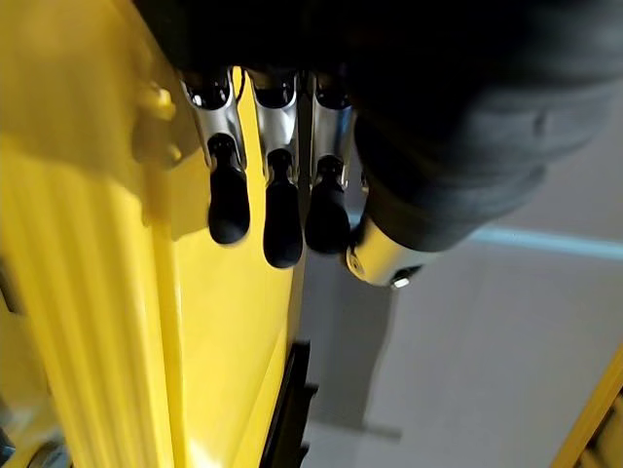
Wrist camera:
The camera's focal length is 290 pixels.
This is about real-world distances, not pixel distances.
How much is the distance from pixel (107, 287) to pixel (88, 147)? Roughly 50 millimeters in a straight line.
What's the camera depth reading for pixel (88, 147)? I'd say 88 millimeters.
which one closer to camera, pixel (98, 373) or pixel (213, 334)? Pixel (98, 373) is the nearer one.
